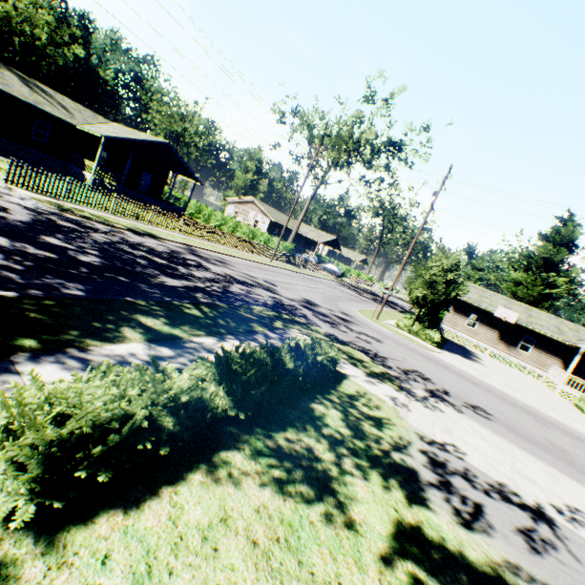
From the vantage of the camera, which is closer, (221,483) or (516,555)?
(221,483)

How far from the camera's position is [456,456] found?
23.6ft

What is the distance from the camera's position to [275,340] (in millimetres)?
9283

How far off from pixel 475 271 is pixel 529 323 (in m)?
42.0

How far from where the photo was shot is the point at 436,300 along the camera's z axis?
21831mm

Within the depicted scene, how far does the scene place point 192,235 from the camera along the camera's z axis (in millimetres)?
25339

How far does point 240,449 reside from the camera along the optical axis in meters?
4.51

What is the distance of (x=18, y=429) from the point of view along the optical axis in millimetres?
2691

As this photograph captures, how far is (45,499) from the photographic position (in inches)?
104

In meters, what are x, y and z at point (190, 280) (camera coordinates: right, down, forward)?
(-4.03, -0.50, 12.09)

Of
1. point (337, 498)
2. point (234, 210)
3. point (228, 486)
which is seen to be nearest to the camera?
point (228, 486)

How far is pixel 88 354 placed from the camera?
195 inches

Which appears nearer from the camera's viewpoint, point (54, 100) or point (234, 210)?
point (54, 100)

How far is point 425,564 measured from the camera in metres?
3.94

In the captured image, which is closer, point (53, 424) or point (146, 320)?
point (53, 424)

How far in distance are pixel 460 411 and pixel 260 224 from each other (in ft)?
150

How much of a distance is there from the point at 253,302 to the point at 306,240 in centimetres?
5197

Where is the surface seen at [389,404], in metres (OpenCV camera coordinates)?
(2.64, 3.02, 8.29)

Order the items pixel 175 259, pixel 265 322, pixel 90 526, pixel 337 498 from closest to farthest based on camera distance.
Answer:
1. pixel 90 526
2. pixel 337 498
3. pixel 265 322
4. pixel 175 259

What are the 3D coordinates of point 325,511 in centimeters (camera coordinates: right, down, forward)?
(44, 291, 407)

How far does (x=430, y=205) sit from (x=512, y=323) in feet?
58.7

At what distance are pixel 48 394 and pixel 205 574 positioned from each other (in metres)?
2.26

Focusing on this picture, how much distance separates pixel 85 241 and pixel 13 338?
25.0ft
